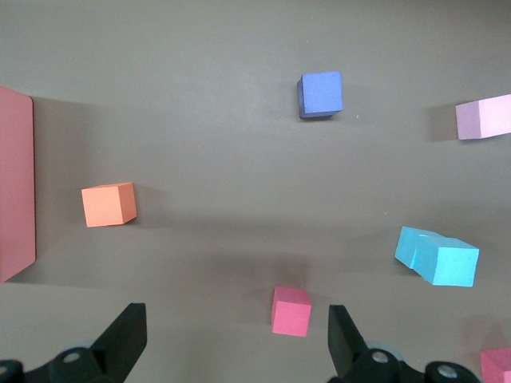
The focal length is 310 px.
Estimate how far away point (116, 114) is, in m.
0.537
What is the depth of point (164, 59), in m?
0.524
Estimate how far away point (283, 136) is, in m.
0.540
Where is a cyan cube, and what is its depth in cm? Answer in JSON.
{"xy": [409, 237], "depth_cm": 53.3}
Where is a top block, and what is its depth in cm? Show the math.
Position in the image: (481, 119)
Edges: (481, 100), (488, 136)
Span in the image = sqrt((488 - 481)**2 + (136 - 100)**2) = 37 px
Actual span ~ 5.8 cm
Distance = focal length * actual span / span in the image = 310 * 5.8 / 37 = 48.6 cm
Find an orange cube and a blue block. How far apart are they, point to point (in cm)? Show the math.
Orange cube: pixel (108, 203), depth ~ 49.3 cm
Blue block: pixel (320, 89), depth ~ 47.1 cm
Offset across the image ~ 37.7 cm
Depth offset = 49.3 - 47.1 = 2.2 cm
Distance = sqrt(offset across the image**2 + depth offset**2) = sqrt(37.7**2 + 2.2**2) = 37.8 cm
